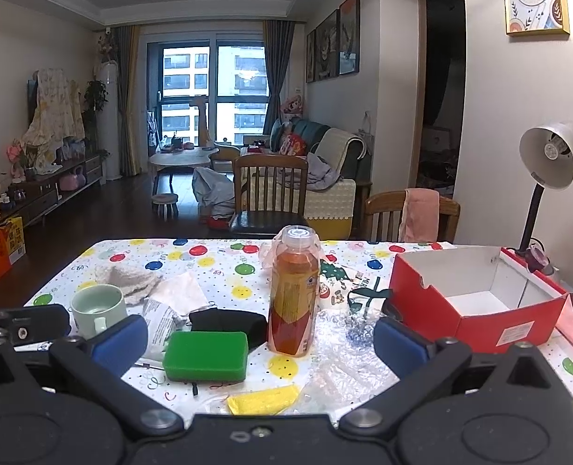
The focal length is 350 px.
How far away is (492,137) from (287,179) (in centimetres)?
128.5

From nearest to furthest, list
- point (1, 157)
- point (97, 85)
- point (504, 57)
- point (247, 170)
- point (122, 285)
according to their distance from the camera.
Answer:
point (122, 285) → point (504, 57) → point (247, 170) → point (1, 157) → point (97, 85)

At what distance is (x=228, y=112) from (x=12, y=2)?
11.175 feet

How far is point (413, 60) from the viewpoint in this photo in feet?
6.830

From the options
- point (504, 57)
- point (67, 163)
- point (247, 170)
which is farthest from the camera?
point (67, 163)

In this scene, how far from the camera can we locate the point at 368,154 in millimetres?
2350

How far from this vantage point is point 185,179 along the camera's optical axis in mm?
4340

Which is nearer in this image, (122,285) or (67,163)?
(122,285)

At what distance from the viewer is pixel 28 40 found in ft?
7.931

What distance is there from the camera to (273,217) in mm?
2046

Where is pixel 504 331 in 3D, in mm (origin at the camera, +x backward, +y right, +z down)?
(-436, 330, 147)

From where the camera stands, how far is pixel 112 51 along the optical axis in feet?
13.105

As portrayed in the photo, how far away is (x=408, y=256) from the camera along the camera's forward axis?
59.9 cm

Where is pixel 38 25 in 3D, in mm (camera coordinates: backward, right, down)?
(-2523, -2609, -2265)

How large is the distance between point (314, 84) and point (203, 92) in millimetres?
1758

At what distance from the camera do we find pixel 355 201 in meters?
2.324

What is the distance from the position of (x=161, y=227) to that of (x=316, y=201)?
4.921 ft

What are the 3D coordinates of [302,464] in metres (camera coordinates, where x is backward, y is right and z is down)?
(-0.046, 0.003, 0.036)

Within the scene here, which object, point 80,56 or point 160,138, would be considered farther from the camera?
point 160,138

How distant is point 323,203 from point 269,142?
8.596 feet

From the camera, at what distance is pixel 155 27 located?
13.627 ft

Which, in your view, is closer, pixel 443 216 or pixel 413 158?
pixel 443 216

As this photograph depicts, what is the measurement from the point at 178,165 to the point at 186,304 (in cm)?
300.9
